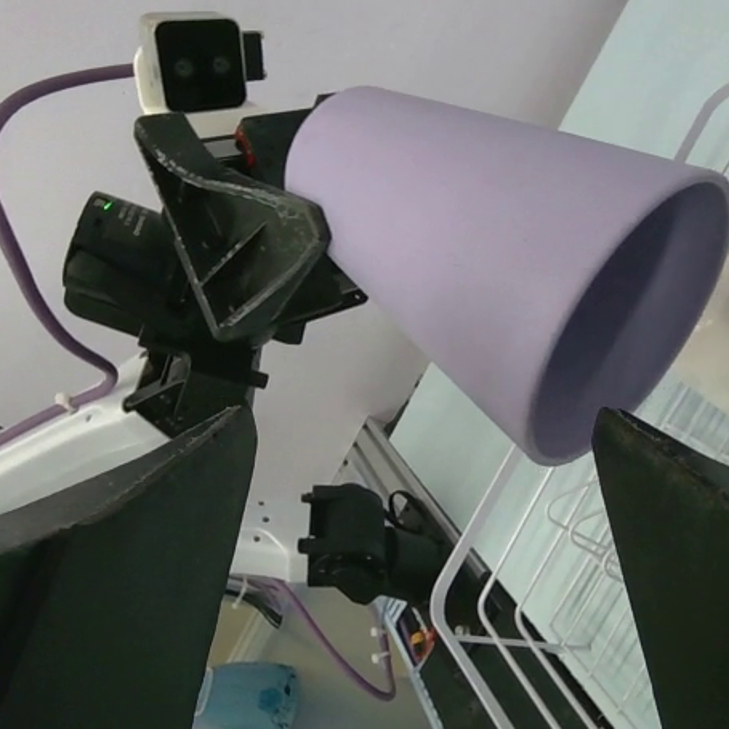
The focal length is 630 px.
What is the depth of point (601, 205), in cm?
13.4
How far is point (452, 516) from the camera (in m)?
0.643
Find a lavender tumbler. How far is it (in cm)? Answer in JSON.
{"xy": [547, 260], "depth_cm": 13.4}
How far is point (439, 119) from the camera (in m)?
0.181
